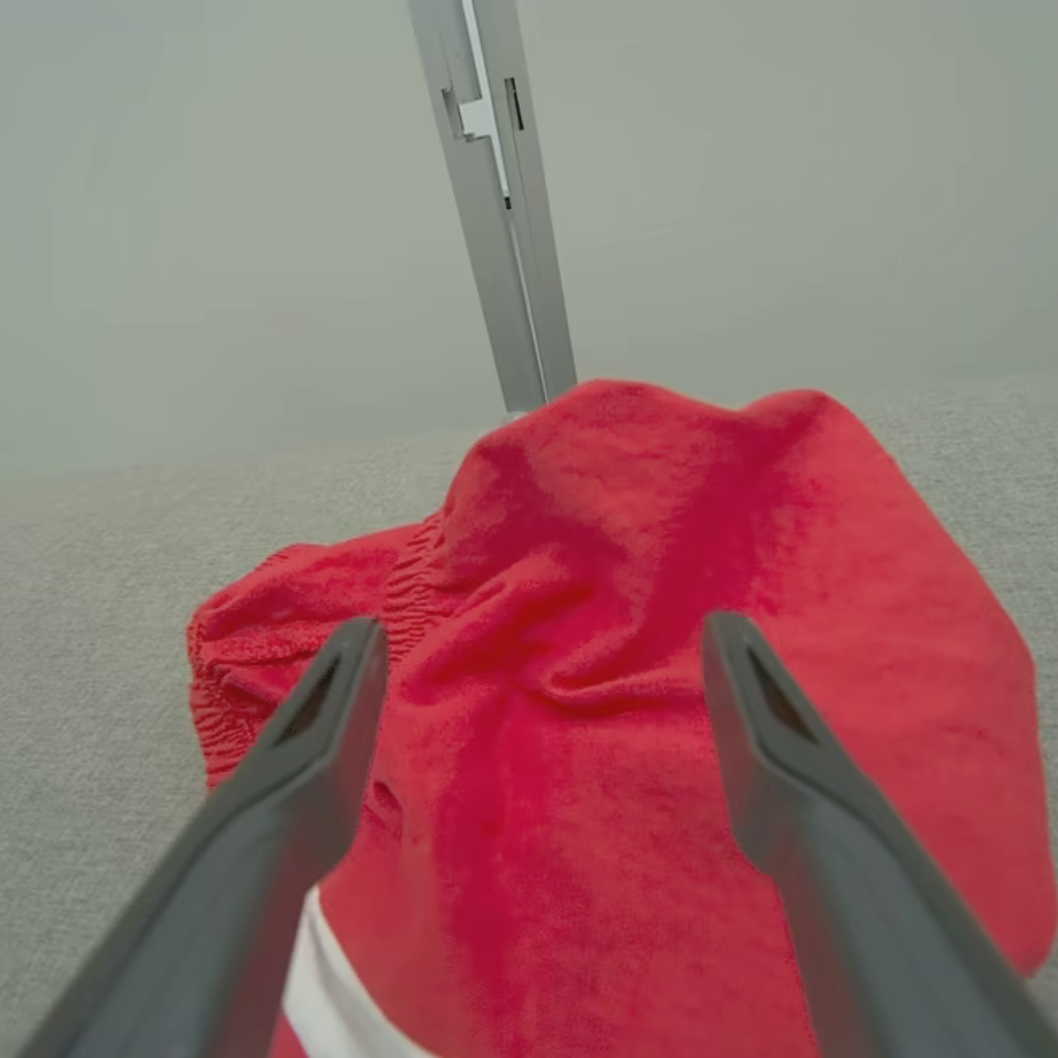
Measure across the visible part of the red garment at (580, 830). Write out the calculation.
Physical span ≈ 14.2 cm
Endpoints: (366, 991), (957, 548)
Span in pixels = √((957 − 366)² + (991 − 548)²) = 739 px
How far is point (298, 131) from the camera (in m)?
0.63
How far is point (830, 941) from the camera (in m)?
0.07
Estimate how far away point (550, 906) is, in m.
0.14
